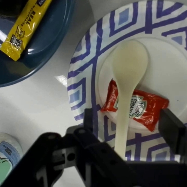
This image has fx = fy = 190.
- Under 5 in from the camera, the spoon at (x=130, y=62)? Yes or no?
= No.
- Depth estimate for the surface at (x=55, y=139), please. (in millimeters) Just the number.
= 113
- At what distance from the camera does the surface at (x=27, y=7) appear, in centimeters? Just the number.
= 21.1
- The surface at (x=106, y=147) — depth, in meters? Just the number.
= 0.098
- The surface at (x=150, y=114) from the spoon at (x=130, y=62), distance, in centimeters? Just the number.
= 5.8
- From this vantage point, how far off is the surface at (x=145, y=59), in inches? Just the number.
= 7.4
